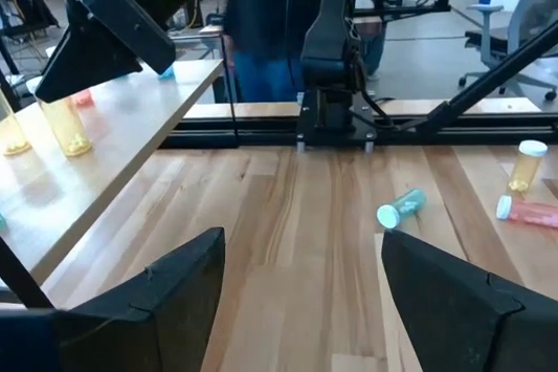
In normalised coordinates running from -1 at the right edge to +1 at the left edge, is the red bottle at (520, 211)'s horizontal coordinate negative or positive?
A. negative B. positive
A. negative
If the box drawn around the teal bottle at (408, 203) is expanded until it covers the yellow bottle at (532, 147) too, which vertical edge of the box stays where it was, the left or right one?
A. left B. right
A. left
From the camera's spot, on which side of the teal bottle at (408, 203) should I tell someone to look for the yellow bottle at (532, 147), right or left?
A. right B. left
A. right
